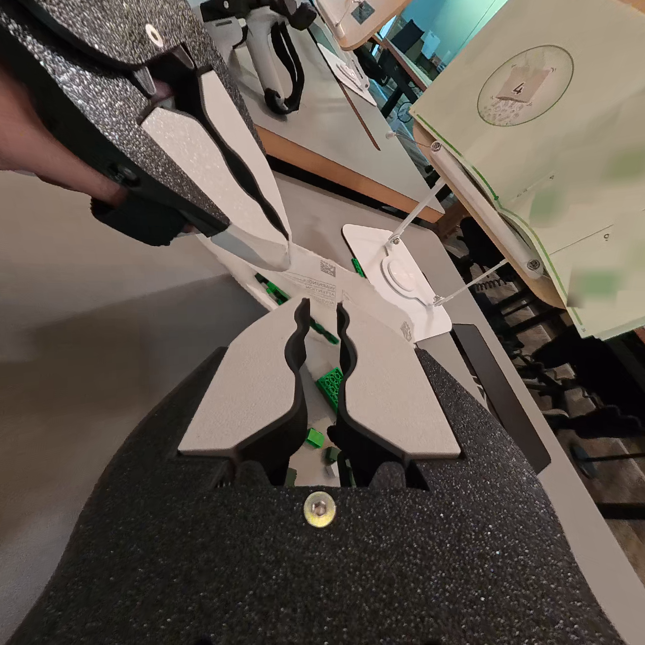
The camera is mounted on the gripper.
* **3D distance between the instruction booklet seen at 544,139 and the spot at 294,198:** 31.0 cm
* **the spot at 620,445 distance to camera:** 262.2 cm
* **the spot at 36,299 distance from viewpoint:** 18.5 cm
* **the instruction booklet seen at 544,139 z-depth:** 29.0 cm
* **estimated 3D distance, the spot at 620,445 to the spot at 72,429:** 407.1 cm
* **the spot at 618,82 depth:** 25.9 cm
